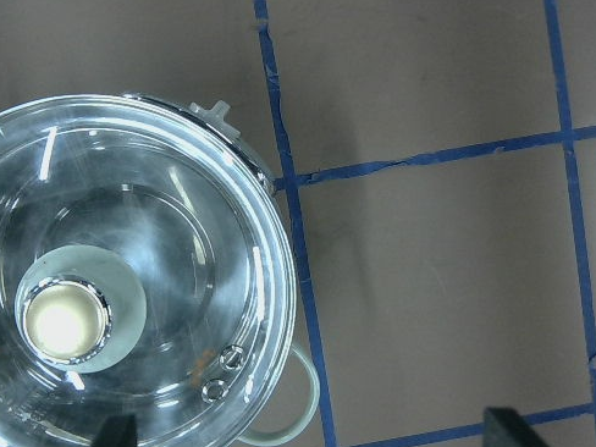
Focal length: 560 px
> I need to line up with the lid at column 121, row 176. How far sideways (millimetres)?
left by 114
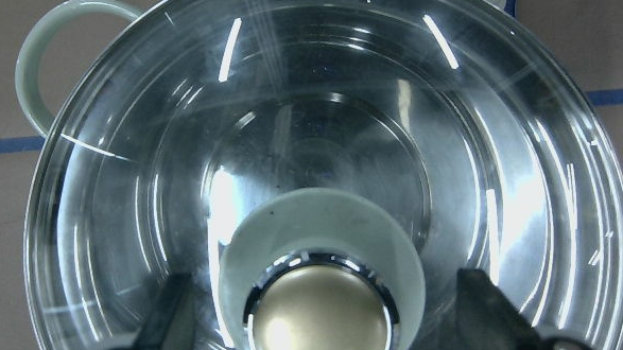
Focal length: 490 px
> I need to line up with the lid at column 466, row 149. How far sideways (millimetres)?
right by 81
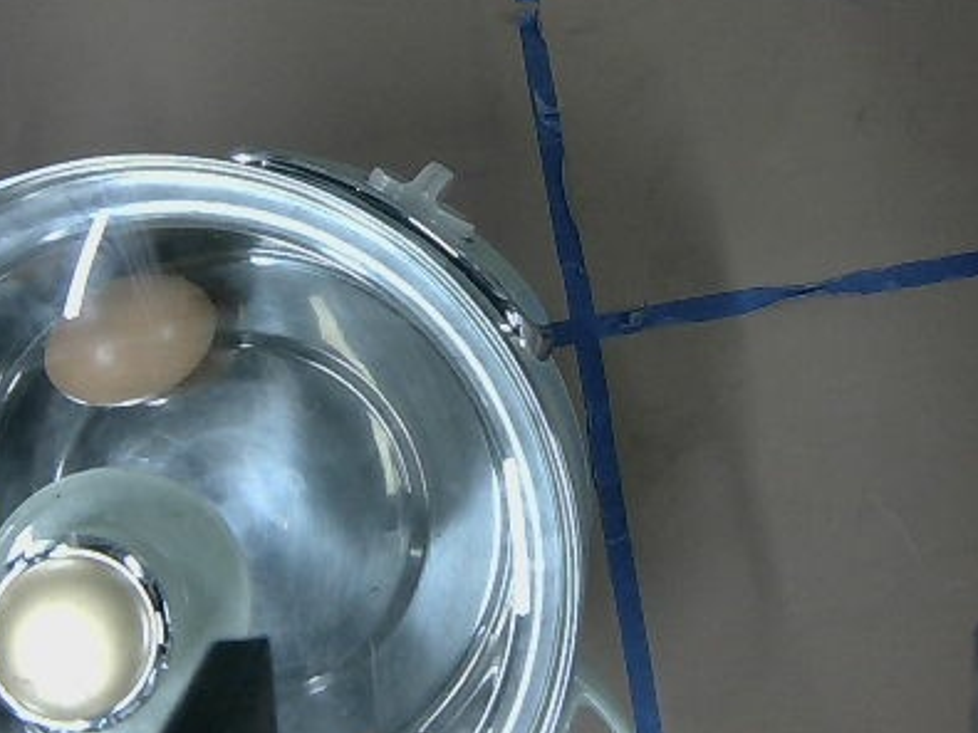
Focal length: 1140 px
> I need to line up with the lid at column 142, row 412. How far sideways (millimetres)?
left by 152
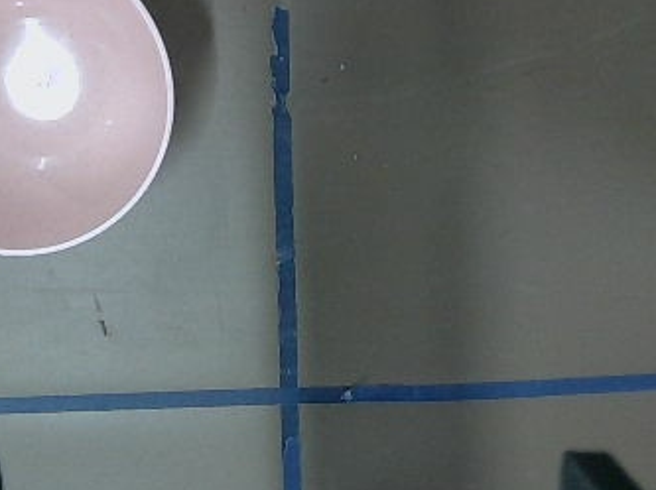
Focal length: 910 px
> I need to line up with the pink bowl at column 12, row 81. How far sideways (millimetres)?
left by 113
